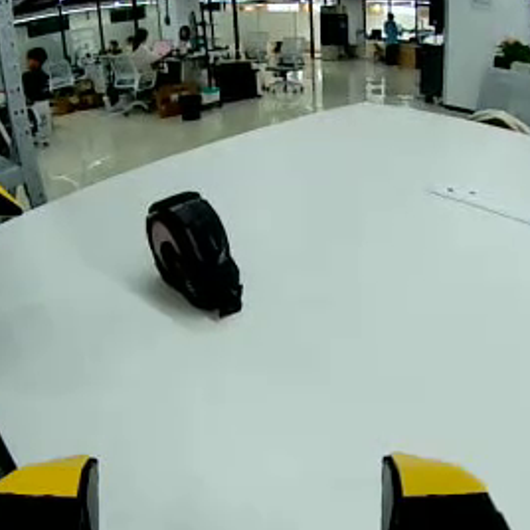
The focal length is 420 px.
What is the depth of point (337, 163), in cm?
66.2
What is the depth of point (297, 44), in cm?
490.6
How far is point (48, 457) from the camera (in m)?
0.228
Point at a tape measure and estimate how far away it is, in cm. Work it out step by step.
Location: (188, 244)
Endpoints: (173, 197), (212, 309)
Size in pixels = √((212 - 173)² + (309 - 197)²) = 119 px
Physical size ≈ 9.8 cm
Depth = focal length · physical size / size in pixels = 420 · 9.8 / 119 = 34.6 cm
